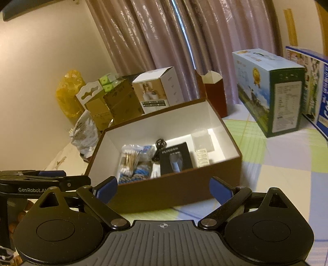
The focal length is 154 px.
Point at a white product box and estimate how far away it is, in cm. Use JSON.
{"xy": [157, 92], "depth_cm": 54.3}
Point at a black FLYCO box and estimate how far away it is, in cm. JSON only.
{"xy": [176, 158], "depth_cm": 38.1}
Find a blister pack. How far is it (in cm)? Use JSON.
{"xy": [203, 158], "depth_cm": 35.3}
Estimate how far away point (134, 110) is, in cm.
143.0
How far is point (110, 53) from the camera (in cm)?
161.6
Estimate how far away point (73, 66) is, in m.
1.388
